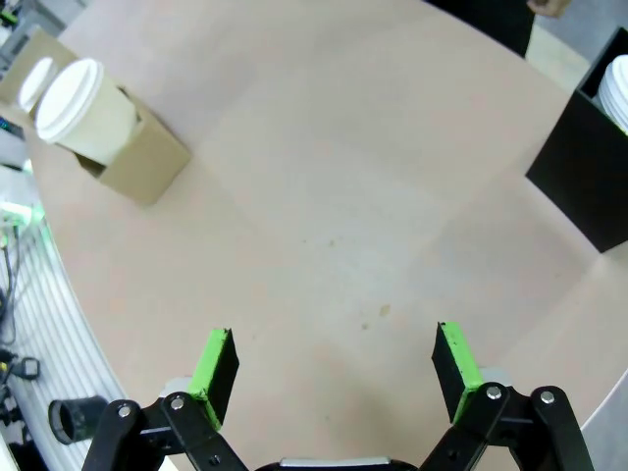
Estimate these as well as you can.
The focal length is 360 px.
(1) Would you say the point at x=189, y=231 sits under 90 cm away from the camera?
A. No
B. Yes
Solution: B
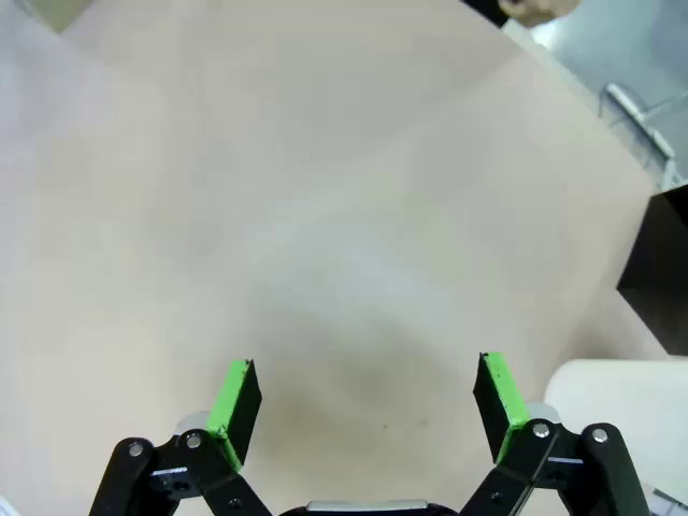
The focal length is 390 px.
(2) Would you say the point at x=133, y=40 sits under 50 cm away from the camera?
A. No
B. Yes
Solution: B
